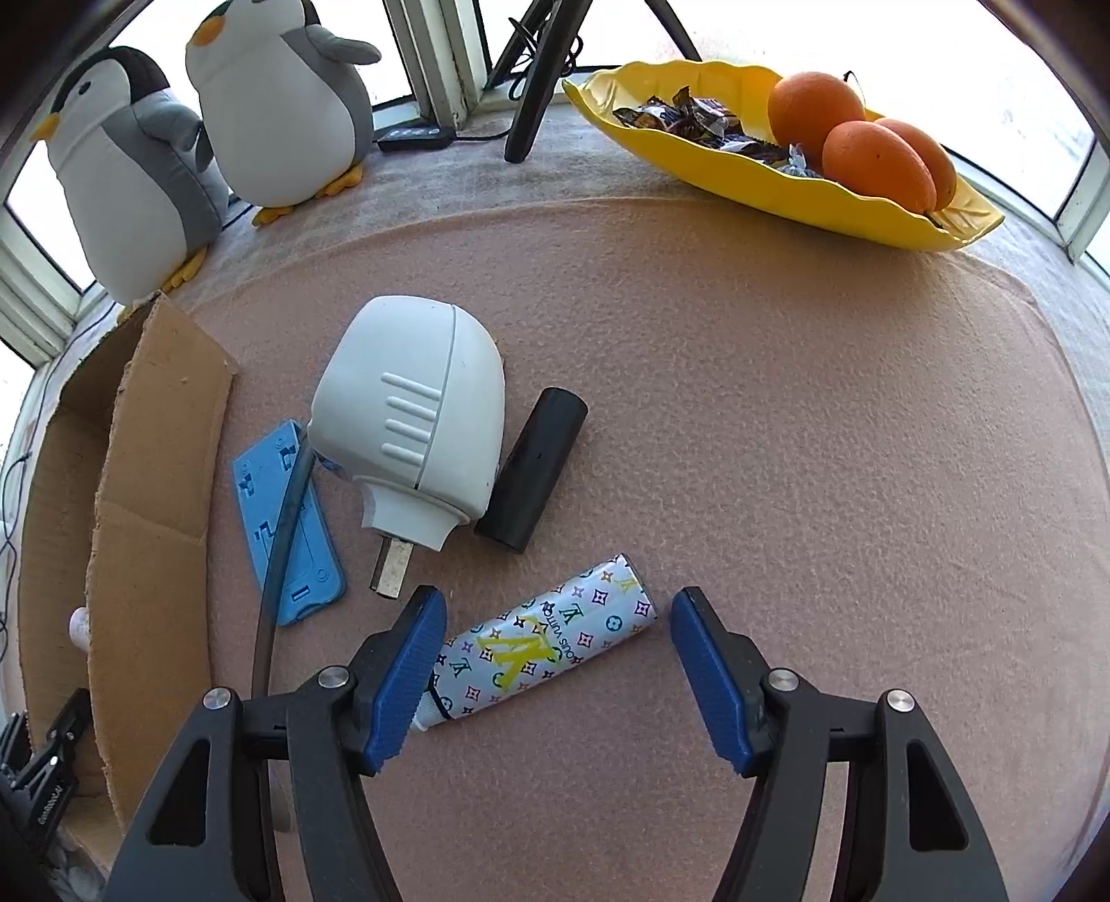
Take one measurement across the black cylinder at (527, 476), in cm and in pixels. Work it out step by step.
Real size ≈ 5.1 cm
Endpoints: (498, 542), (567, 391)
Size in pixels = √((567 - 498)² + (542 - 391)²) = 166 px
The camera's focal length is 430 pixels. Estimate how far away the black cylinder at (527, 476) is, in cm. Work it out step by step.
Distance = focal length × real size / size in pixels = 430 × 5.1 / 166 = 13.2 cm
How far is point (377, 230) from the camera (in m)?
0.205
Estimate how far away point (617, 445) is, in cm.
14.2
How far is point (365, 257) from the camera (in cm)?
19.3
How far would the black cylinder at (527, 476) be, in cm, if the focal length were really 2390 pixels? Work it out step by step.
Distance = focal length × real size / size in pixels = 2390 × 5.1 / 166 = 73.4 cm
